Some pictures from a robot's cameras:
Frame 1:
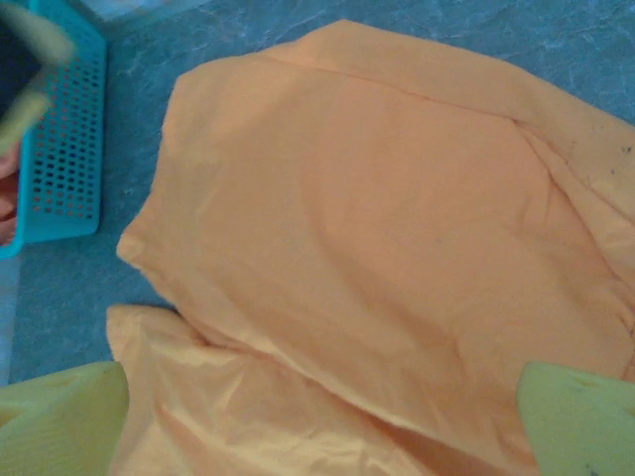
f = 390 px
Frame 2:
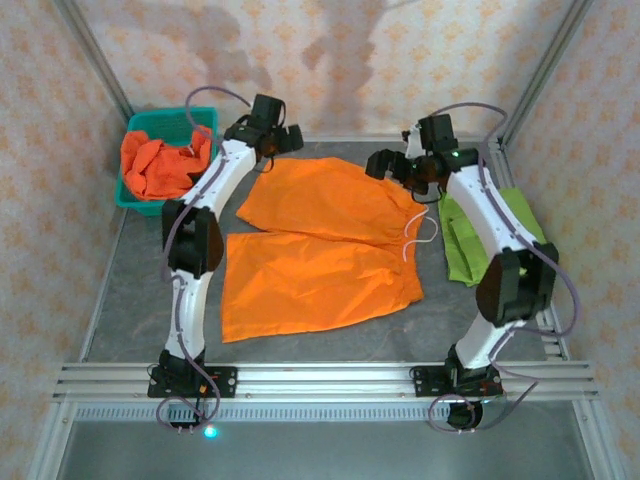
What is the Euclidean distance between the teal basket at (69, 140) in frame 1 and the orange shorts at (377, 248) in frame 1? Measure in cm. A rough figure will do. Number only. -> 42
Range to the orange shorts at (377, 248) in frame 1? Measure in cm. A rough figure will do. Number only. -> 29
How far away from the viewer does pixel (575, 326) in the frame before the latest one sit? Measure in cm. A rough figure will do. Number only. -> 22
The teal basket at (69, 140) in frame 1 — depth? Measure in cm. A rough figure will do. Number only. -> 47
